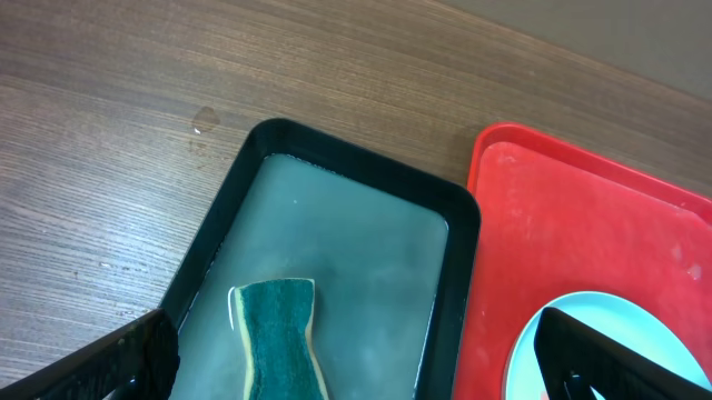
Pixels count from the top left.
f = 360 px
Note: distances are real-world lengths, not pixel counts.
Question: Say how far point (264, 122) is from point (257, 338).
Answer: As the crow flies, point (264, 122) to point (257, 338) is 15.1 cm.

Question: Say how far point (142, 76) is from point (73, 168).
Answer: As the crow flies, point (142, 76) to point (73, 168) is 9.8 cm.

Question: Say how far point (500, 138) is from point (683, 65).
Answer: As the crow flies, point (500, 138) to point (683, 65) is 30.5 cm.

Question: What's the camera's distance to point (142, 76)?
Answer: The distance between the camera and point (142, 76) comes out to 31.1 cm.

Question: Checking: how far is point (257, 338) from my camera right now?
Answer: From the viewpoint of this photo, point (257, 338) is 22.6 cm away.

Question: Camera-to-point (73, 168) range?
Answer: Point (73, 168) appears at a camera distance of 26.9 cm.

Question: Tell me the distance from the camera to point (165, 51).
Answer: Along the camera's viewing axis, point (165, 51) is 32.5 cm out.

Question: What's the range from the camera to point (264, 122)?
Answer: In this image, the depth of point (264, 122) is roughly 26.8 cm.

